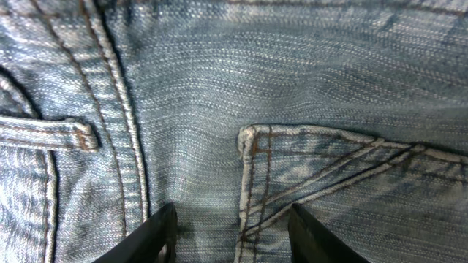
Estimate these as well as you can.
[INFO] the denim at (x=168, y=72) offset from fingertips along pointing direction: 0.01 m.
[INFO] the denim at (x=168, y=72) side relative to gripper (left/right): Left.
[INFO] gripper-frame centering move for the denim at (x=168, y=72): 0.02 m left / 0.05 m up.
